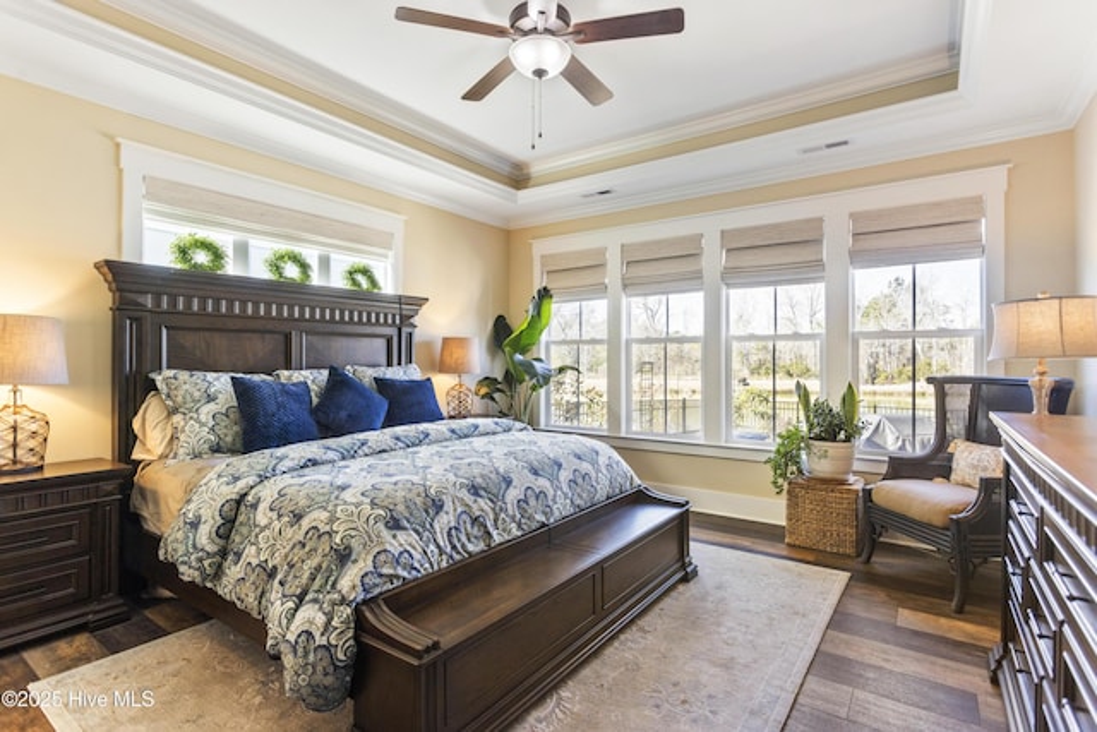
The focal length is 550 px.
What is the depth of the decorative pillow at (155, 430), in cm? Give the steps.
Opposite edges: (154, 391), (152, 461)
True span: about 38.1 cm
Span in pixels = sqrt((154 - 152)^2 + (461 - 391)^2) = 70 px
Distance = focal length * true span / span in pixels = 550 * 38.1 / 70 = 299.4 cm
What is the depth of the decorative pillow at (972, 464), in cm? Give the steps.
Opposite edges: (951, 464), (1003, 464)
True span: about 29.6 cm
Span in pixels = 1003 - 951 = 52 px
Distance = focal length * true span / span in pixels = 550 * 29.6 / 52 = 313.1 cm
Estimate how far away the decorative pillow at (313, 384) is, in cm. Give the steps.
Opposite edges: (272, 375), (328, 374)
True span: about 35.5 cm
Span in pixels = sqrt((328 - 272)^2 + (375 - 374)^2) = 56 px
Distance = focal length * true span / span in pixels = 550 * 35.5 / 56 = 348.7 cm
